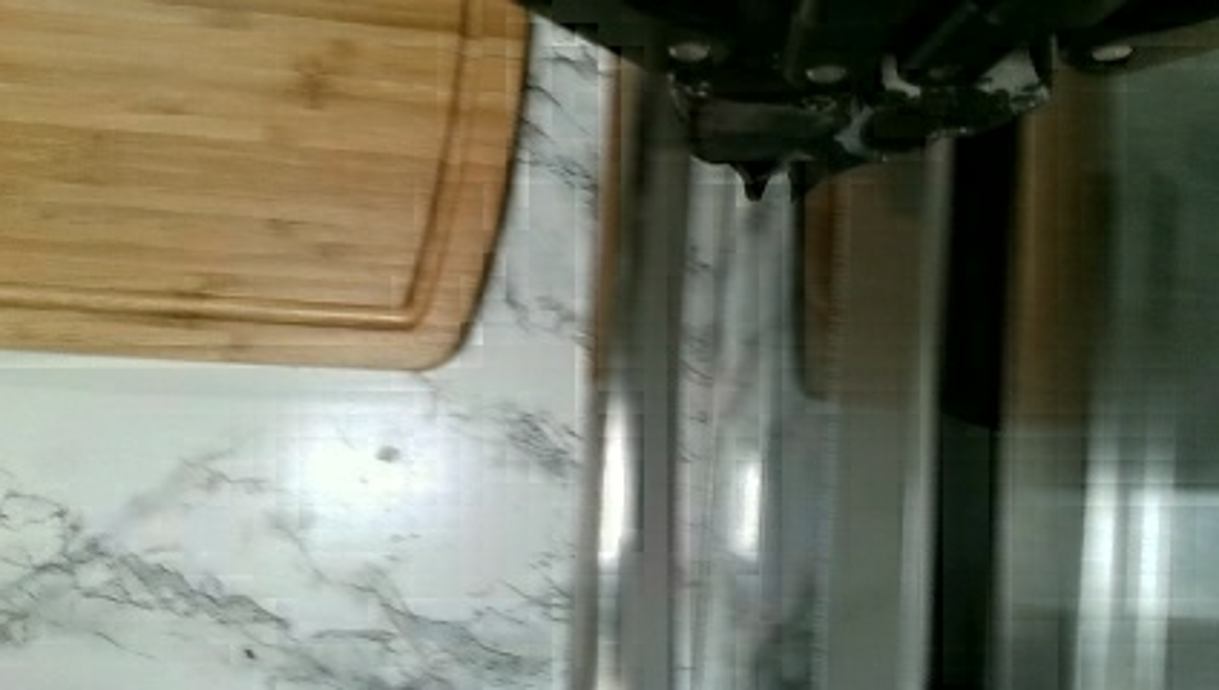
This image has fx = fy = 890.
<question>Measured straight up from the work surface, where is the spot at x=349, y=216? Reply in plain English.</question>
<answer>It's 1.9 centimetres up.</answer>
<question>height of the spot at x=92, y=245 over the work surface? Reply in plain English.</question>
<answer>It's 1.9 centimetres up.</answer>
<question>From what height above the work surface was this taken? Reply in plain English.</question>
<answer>The camera is at 36.3 centimetres.</answer>
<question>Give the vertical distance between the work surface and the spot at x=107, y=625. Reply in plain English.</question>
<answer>It's 0.0 centimetres up.</answer>
